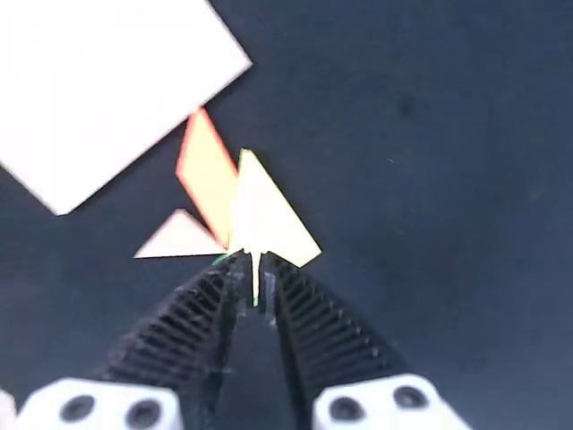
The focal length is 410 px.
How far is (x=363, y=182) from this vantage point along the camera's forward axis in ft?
0.78

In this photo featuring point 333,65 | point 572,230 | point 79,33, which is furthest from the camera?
point 572,230

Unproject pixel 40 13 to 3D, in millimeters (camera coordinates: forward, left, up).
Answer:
(179, 106, 86)

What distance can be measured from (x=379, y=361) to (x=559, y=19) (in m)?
0.24

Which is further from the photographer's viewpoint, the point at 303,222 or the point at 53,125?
the point at 303,222

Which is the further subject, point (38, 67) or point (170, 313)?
point (38, 67)

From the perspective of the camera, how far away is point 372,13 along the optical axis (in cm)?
20.9

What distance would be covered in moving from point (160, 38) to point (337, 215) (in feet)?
0.44

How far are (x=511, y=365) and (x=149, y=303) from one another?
0.905 ft

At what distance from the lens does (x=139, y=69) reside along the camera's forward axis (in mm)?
194

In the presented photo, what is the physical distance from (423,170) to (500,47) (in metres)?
0.08

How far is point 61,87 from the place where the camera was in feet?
0.63

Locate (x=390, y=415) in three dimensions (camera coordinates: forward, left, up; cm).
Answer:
(7.3, -1.9, -3.7)

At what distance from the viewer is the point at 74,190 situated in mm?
205

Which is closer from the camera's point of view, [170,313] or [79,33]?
[170,313]

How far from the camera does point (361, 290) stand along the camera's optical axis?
265 mm

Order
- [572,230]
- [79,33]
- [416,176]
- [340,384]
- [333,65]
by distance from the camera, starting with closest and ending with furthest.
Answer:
[340,384], [79,33], [333,65], [416,176], [572,230]

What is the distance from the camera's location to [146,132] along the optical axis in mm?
202

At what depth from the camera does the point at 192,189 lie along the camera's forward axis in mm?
217

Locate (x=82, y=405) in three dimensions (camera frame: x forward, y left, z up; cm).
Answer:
(7.4, 3.6, -3.6)

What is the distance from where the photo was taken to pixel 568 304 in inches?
12.06

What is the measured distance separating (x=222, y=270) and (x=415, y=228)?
0.17m

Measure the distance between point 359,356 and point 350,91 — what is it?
0.16 metres
